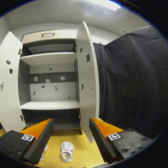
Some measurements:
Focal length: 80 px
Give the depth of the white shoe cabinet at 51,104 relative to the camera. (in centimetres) 54.7 cm
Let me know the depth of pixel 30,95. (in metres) 0.624 m
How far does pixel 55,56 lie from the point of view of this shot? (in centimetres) 55.6 cm
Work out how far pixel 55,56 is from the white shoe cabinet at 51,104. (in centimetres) 46.4 cm
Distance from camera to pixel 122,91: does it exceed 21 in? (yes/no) yes
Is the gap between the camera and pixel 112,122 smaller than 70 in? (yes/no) yes
